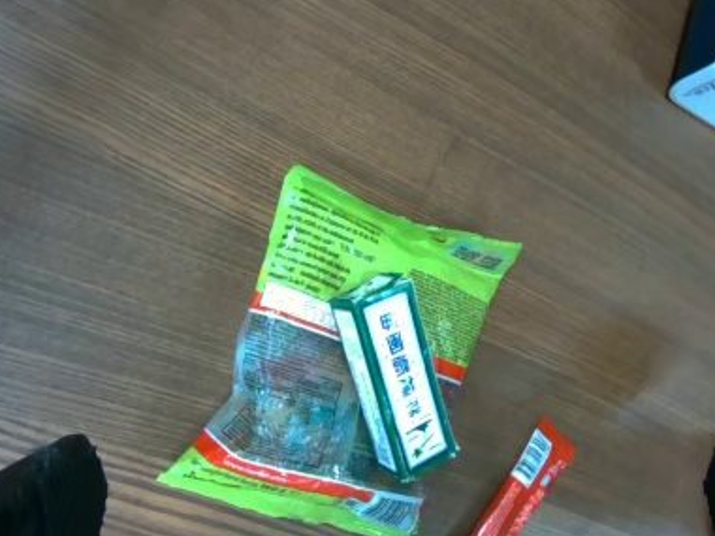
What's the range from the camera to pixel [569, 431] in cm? 38.6 centimetres
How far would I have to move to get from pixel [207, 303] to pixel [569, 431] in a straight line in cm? 24.0 centimetres
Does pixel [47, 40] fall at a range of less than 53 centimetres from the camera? yes
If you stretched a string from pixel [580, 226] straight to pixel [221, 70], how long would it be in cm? 23.8 centimetres
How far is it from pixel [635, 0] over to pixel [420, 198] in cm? 21.9 centimetres
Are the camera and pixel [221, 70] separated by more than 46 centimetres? no
